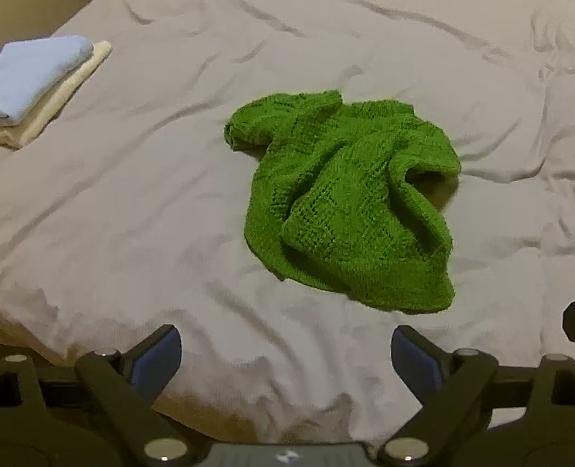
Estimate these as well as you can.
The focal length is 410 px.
Seen from the camera, which is farther off, pixel (515, 54) or the crumpled green knitted garment at (344, 201)? Format: JSON Answer: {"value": "pixel (515, 54)"}
which one is more distant the pale grey duvet at (460, 47) or pixel (553, 97)
Format: JSON Answer: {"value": "pale grey duvet at (460, 47)"}
Tell me the distance from the viewpoint to pixel (296, 45). In centimetres, please. Roughly is fine. Format: JSON Answer: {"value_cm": 67}
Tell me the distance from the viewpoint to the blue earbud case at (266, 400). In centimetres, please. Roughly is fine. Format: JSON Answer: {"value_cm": null}
